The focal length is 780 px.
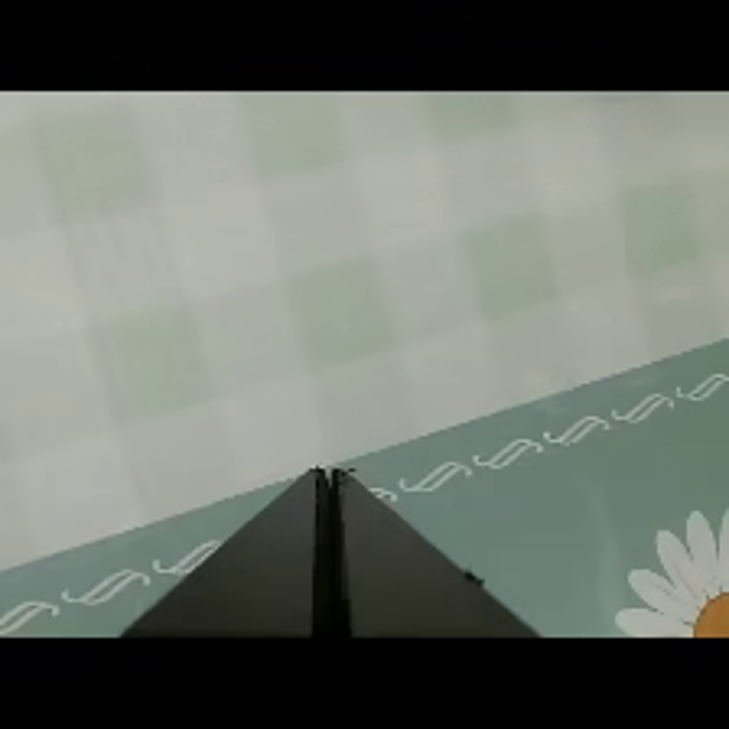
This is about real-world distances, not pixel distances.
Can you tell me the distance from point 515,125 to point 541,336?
0.306ft

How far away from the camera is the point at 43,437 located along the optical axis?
296 millimetres

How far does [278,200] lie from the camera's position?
317mm

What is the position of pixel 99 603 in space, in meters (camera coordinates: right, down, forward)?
(-0.092, 0.087, 0.299)

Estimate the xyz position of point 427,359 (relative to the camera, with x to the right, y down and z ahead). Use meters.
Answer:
(0.037, -0.007, 0.332)

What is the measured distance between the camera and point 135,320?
0.30 meters

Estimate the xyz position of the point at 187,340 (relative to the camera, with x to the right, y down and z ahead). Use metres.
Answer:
(-0.060, -0.015, 0.309)

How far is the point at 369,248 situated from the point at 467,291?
0.153 ft

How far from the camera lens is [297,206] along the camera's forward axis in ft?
1.05

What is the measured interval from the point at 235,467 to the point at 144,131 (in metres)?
0.14

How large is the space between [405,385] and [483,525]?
0.229ft

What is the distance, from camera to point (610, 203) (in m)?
0.35

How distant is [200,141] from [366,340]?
104 mm

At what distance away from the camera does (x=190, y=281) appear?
0.31 metres

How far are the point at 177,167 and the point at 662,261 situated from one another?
0.721 ft

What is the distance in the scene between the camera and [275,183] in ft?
1.04

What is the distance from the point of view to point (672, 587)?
1.174 ft

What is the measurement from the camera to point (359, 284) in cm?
32.5
